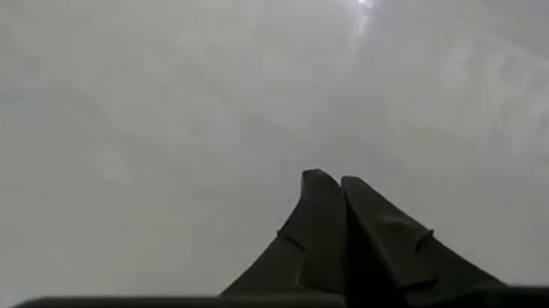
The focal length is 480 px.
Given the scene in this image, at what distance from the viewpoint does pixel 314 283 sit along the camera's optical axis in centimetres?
6.2

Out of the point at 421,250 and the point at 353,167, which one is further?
the point at 353,167

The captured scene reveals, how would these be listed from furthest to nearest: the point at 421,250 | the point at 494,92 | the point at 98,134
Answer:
1. the point at 98,134
2. the point at 494,92
3. the point at 421,250

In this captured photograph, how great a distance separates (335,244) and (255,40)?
0.146 meters

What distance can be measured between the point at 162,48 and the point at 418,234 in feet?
0.533

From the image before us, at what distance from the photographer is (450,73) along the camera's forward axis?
0.638 ft

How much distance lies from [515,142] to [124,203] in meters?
0.168

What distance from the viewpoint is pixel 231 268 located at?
8.34 inches

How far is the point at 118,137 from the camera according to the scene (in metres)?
0.215

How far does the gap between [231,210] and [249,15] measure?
0.276 feet

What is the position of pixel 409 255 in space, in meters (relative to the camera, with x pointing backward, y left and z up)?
(-0.069, -0.019, -0.014)

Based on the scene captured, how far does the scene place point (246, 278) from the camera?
0.214 feet

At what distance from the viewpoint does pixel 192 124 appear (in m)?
0.210

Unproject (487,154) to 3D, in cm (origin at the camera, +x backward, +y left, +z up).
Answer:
(-19.5, -8.8, 0.0)

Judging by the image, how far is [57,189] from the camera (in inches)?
8.66

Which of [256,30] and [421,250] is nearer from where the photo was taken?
[421,250]

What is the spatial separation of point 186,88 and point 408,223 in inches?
5.82

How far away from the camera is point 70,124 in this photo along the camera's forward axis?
8.55 inches

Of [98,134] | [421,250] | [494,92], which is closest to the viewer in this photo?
[421,250]

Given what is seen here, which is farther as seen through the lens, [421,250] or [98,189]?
[98,189]

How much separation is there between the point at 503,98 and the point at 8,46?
21.9 cm

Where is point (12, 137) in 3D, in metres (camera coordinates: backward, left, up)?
(-0.221, 0.118, 0.008)

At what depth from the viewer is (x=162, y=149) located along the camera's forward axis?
0.212 metres
